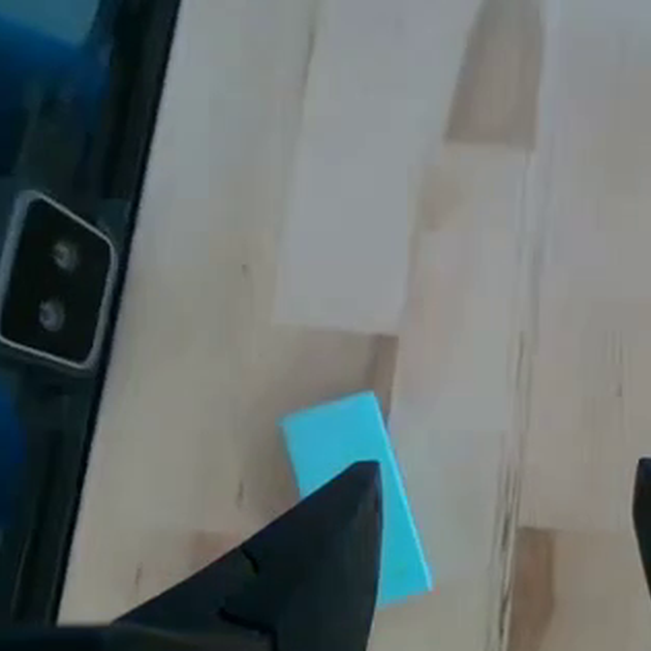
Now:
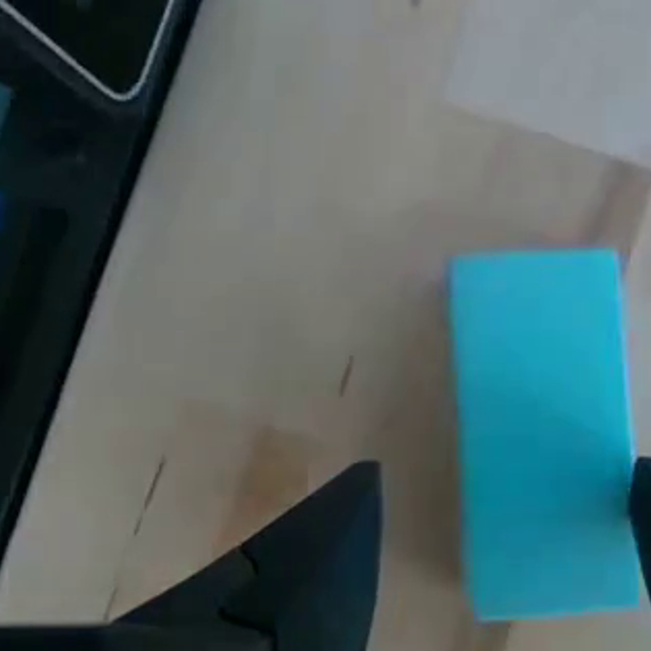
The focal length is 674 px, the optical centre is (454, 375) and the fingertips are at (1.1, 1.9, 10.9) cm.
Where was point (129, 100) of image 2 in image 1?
[87, 366]
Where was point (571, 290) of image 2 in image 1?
[352, 424]
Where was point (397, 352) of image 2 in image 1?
[265, 474]
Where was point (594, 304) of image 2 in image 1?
[367, 430]
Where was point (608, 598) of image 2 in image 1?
[414, 583]
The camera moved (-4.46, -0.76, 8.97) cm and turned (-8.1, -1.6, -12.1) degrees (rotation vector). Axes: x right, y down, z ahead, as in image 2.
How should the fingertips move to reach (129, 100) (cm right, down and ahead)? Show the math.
Match in image 1: (87, 366)
Lens distortion: small
Corrected for the turn = (87, 366) rotated by (8.1, 1.6, 12.1) degrees = (124, 196)
Shift in y = 196 - 100 = 96 px
Pixels from centre = 196 - 375 = -179 px
Depth = (focal length * move down - pixels from centre * move ahead) / shift = (674 * (-0.76) - (-179) * 8.97) / 96 = (-512.24 - (-1605.63)) / 96 = 1093.39 / 96 = 11.4 cm
Right of the camera = (x - centre x) * depth / focal length = (129 - 454) * 11.4 / 674 = -5.5 cm
Down from the camera = (y - centre y) * depth / focal length = (100 - 375) * 11.4 / 674 = -4.7 cm
Offset = (right, down, depth) - fingertips = (-5.5, -4.7, 11.4) - (1.1, 1.9, 10.9) = (-6.6, -6.6, 0.5) cm
Would closing now pinch that exact spot? no
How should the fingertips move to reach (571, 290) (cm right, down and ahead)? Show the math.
Match in image 1: (352, 424)
Lens distortion: small
Corrected for the turn = (352, 424) rotated by (8.1, 1.6, 12.1) degrees = (373, 309)
Shift in x = 373 - 571 = -198 px
Pixels from centre = 373 - 454 = -81 px
Depth = (focal length * move right - pixels from centre * move ahead) / shift = (674 * (-4.46) - (-81) * 8.97) / (-198) = (-3006.04 - (-726.57)) / (-198) = -2279.47 / (-198) = 11.5 cm
Right of the camera = (x - centre x) * depth / focal length = (571 - 454) * 11.5 / 674 = 2.0 cm
Down from the camera = (y - centre y) * depth / focal length = (290 - 375) * 11.5 / 674 = -1.5 cm
Offset = (right, down, depth) - fingertips = (2.0, -1.5, 11.5) - (1.1, 1.9, 10.9) = (0.9, -3.4, 0.6) cm
Would closing now pinch that exact spot? no
